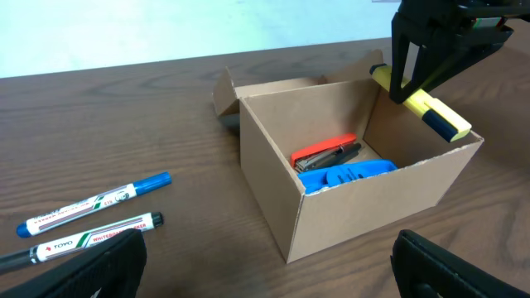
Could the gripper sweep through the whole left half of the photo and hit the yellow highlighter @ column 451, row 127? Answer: no
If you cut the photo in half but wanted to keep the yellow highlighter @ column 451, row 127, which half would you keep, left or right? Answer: right
